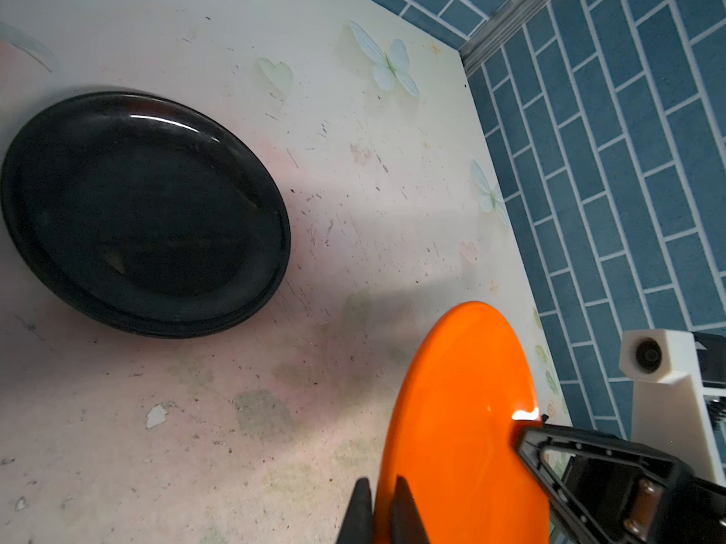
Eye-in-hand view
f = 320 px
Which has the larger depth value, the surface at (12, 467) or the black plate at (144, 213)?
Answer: That's the black plate at (144, 213).
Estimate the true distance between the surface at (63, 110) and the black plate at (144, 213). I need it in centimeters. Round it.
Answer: It comes to 6 centimeters.
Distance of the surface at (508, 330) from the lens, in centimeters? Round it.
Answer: Estimated at 16 centimeters.
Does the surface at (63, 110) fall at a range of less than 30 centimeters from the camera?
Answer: yes
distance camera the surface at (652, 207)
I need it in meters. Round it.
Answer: It's roughly 0.47 meters from the lens.
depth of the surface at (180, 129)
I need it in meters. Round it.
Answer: Close to 0.24 meters.
